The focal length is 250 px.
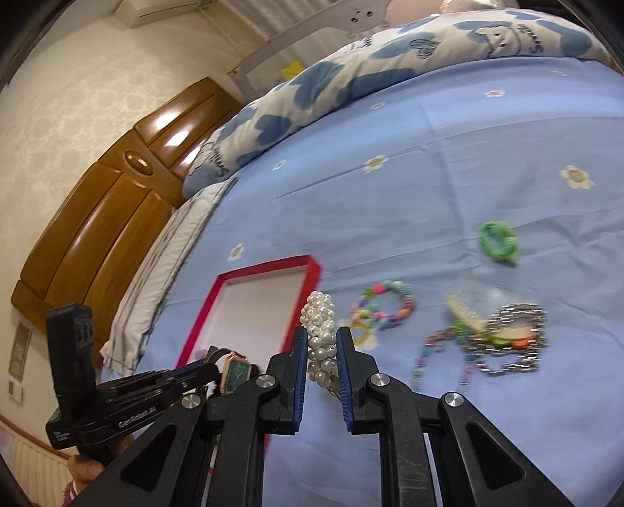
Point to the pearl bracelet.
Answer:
(320, 328)

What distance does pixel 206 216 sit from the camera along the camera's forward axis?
75.3 cm

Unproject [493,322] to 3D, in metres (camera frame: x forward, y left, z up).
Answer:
(0.150, -0.143, -0.052)

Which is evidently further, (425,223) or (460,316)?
(425,223)

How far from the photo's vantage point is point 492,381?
0.412 ft

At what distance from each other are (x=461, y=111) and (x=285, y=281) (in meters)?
0.454

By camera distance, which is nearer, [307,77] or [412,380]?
[412,380]

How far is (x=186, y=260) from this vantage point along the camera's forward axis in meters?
0.663

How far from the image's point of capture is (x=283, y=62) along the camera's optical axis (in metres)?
1.232

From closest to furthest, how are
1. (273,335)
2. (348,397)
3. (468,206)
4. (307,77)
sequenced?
(348,397), (468,206), (273,335), (307,77)

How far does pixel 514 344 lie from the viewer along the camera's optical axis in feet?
0.420

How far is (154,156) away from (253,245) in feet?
3.264

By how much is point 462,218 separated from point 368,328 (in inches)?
6.20

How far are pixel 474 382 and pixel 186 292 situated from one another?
0.578m

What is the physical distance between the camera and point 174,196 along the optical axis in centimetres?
105.3

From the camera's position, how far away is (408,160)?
1.151ft

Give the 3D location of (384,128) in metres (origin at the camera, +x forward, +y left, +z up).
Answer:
(0.464, -0.152, 0.271)

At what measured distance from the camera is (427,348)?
17.7 centimetres
